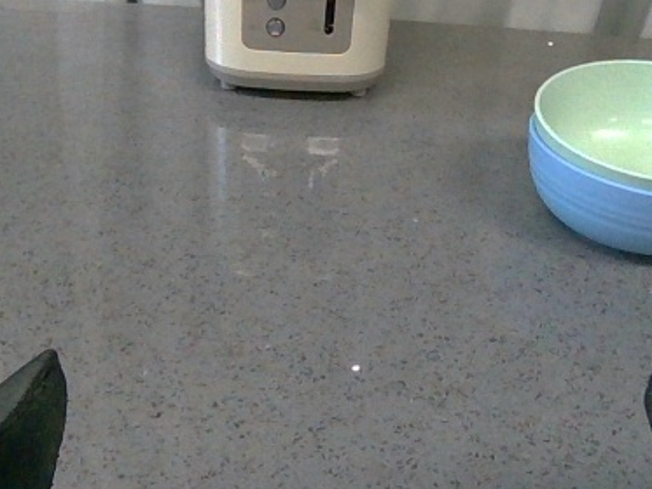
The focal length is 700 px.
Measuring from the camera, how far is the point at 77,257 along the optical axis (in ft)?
1.222

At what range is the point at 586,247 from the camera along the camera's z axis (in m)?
0.418

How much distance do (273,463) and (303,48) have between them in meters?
0.366

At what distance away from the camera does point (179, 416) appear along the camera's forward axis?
0.923ft

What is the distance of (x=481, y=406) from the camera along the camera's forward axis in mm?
301

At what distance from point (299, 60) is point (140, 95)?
0.450ft

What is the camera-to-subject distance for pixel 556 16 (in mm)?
769

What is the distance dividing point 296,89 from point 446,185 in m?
0.167

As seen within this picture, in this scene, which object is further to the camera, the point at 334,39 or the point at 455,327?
the point at 334,39

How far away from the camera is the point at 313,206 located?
17.22 inches

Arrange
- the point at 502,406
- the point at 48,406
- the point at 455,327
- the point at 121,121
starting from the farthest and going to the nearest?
the point at 121,121 > the point at 455,327 > the point at 502,406 > the point at 48,406

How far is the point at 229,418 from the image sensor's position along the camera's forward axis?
283 mm

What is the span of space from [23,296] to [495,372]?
0.756ft

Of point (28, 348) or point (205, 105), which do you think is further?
point (205, 105)

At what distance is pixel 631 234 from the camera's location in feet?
1.263

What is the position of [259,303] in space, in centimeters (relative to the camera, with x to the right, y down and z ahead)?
(-3.4, 2.9, 35.1)

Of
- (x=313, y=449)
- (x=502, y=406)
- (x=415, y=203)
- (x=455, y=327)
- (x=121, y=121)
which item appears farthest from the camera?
(x=121, y=121)

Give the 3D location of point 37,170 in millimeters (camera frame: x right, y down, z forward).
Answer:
(-192, -49, 452)

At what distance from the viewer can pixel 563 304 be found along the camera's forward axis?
0.369 m

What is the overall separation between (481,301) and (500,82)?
35.2cm

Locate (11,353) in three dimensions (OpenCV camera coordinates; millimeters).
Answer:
(-141, 49, 305)

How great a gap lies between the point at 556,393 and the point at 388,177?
0.686ft

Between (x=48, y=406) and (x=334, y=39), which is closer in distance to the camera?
(x=48, y=406)
